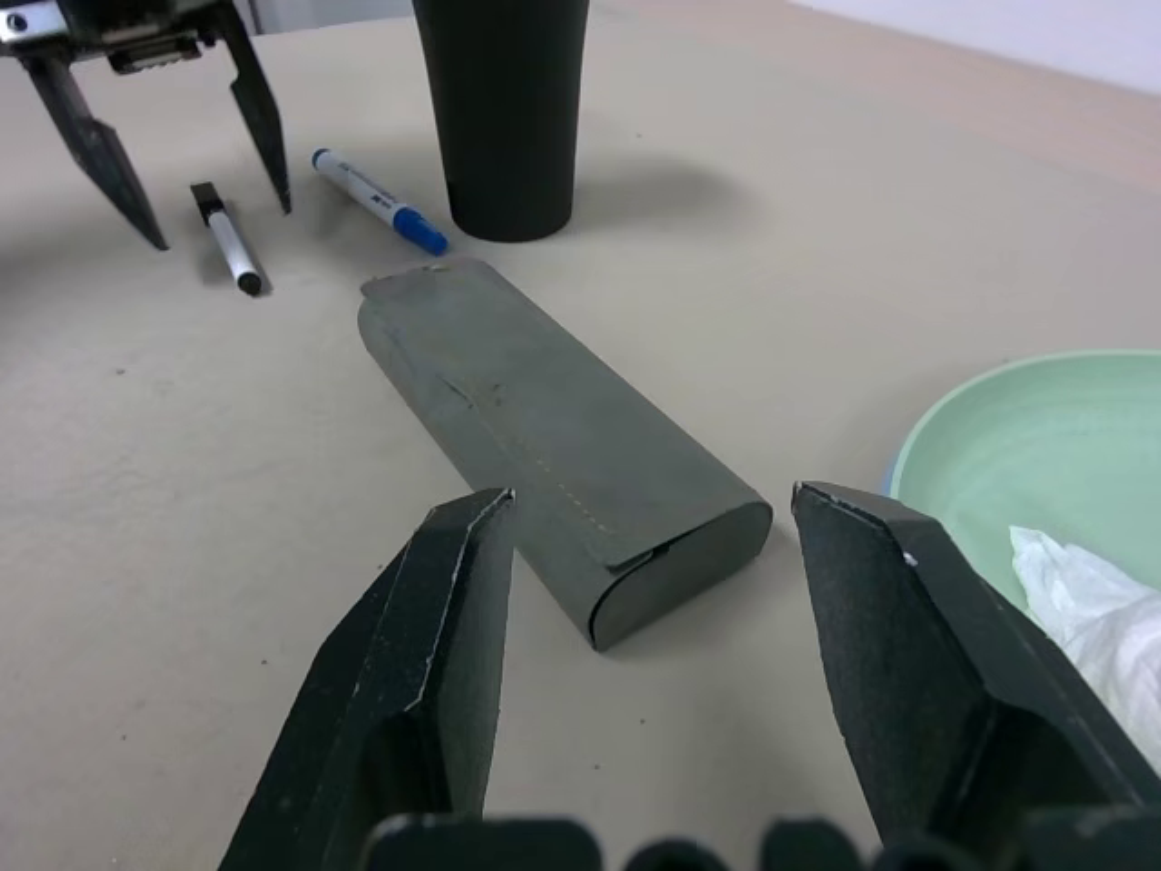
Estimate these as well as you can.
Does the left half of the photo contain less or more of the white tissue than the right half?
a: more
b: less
b
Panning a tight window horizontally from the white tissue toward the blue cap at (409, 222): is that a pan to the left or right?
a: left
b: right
a
